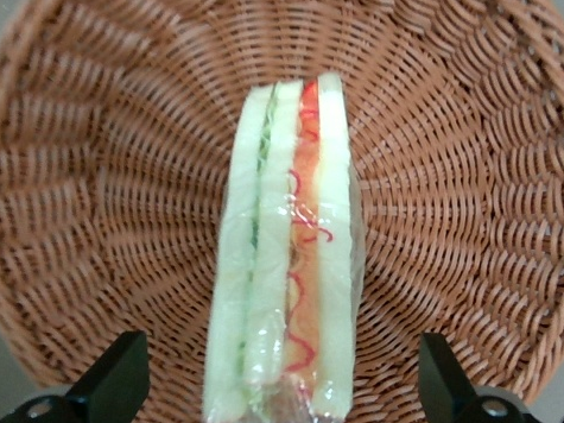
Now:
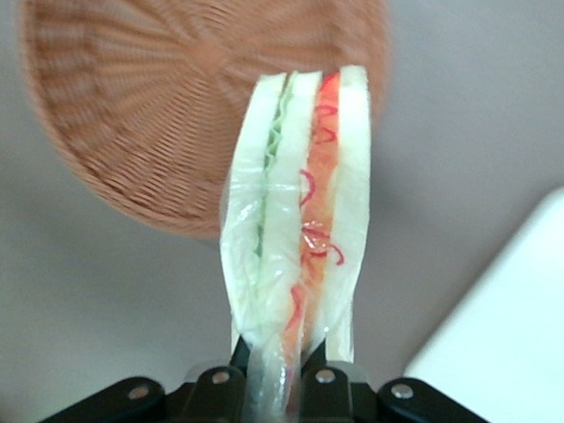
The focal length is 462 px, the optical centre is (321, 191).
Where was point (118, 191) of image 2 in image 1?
hidden
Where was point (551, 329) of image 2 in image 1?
out of view
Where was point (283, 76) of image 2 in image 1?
moved
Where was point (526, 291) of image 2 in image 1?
out of view
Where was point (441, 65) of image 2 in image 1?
out of view
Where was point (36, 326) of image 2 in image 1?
out of view
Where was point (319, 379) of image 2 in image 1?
on the gripper
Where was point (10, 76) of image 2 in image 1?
out of view
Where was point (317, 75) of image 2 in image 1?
moved
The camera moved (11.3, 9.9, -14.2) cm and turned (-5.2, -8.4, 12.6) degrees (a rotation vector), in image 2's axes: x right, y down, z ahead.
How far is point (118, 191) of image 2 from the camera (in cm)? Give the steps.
Match in image 1: hidden, so can't triangulate
Depth ≈ 39.3 cm
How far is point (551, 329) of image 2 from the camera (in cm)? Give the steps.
Match in image 1: out of view, so can't triangulate
Depth ≈ 43.5 cm
